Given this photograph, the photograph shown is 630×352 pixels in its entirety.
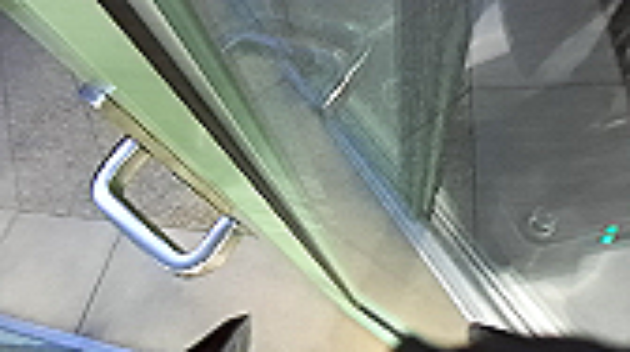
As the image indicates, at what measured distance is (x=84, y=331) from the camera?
122.7cm

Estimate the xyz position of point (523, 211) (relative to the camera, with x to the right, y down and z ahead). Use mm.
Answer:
(643, 111, 1042)

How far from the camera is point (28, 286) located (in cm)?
136.3

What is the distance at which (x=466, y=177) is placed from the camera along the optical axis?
1098mm

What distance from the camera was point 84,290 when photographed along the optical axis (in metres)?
1.317

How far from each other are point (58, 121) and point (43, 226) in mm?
552

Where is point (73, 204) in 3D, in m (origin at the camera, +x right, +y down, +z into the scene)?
(-1.067, 0.127, 1.500)

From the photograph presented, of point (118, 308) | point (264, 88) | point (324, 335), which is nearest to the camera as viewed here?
point (264, 88)

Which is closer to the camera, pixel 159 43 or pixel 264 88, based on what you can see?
pixel 159 43

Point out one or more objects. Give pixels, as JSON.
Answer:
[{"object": "metal handle", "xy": [140, 237]}, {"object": "glass", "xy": [309, 159]}]

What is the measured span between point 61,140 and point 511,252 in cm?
196.4

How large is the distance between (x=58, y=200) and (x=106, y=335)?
700 mm

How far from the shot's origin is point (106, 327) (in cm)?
123.2

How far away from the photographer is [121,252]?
136.8cm

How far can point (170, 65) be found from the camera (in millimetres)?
173

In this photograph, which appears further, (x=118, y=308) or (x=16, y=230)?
(x=16, y=230)

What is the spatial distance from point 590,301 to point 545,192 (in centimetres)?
31.9

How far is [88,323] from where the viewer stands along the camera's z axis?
1248 mm
